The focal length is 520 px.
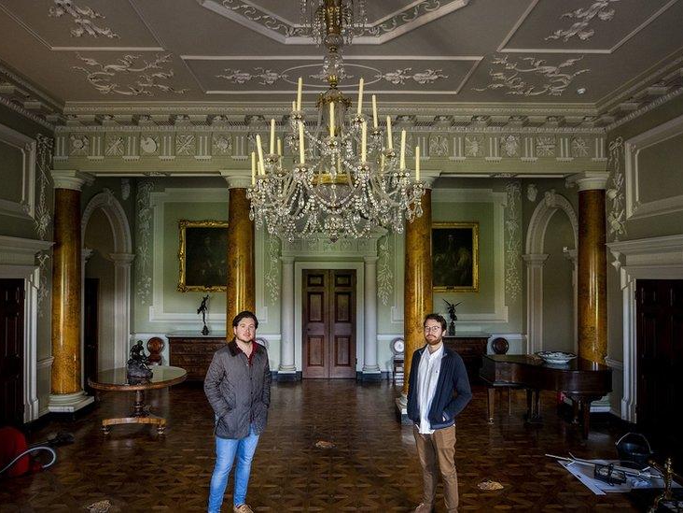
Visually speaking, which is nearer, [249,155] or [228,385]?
[228,385]

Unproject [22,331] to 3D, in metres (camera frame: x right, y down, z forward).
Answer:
(-3.84, 0.90, 6.22)

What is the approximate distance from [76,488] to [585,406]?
5259 millimetres

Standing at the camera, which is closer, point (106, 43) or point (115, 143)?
point (106, 43)

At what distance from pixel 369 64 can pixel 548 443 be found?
14.8 ft

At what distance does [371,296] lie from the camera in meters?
9.83

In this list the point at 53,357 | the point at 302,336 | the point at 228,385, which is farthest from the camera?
the point at 302,336

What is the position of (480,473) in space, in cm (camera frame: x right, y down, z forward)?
(130, 202, 491)

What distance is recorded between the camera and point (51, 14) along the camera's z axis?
425cm

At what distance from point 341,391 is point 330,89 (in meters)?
5.98

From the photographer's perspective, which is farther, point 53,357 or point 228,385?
point 53,357

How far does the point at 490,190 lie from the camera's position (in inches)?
393

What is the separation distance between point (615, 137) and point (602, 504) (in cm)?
453

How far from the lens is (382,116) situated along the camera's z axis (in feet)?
21.8

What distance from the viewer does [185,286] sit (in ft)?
31.9

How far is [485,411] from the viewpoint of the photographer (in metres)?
7.29

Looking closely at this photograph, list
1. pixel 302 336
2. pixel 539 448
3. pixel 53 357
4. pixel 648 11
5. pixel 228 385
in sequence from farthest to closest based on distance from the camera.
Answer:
pixel 302 336 > pixel 53 357 > pixel 539 448 > pixel 648 11 > pixel 228 385

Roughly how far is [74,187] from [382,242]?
534 centimetres

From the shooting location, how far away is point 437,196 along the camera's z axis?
9971 mm

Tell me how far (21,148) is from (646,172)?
7412mm

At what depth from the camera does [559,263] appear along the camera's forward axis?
929 centimetres

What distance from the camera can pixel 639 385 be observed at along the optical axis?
639 cm

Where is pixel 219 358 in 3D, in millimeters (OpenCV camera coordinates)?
(-833, 695, 3559)
